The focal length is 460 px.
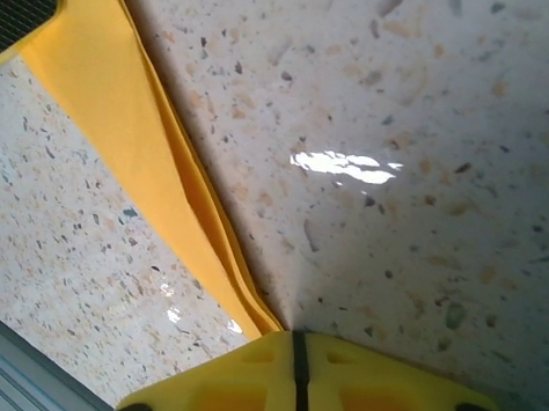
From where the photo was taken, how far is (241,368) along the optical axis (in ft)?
0.24

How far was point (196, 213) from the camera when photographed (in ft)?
0.31

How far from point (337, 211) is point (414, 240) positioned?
0.044 feet

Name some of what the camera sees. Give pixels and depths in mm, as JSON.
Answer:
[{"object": "speckled counter", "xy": [445, 137], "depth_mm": 59}]

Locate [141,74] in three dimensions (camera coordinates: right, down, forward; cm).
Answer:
(-2.6, -2.6, 8.9)

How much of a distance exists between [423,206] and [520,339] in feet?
0.08

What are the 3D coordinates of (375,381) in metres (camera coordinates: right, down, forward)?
(0.016, 0.027, 0.070)

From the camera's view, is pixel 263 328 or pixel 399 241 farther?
pixel 263 328

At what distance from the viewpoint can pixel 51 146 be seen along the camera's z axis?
12.7cm

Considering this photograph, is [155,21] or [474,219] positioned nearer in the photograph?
[474,219]

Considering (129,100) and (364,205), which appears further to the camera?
(129,100)

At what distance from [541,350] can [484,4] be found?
0.05 meters

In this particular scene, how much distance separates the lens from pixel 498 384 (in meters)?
0.07

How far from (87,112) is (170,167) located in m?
0.03

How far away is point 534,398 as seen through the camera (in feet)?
0.22

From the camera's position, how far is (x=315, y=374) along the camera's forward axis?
0.07 meters

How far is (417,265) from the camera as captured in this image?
69mm

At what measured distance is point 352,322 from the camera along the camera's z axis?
83 millimetres
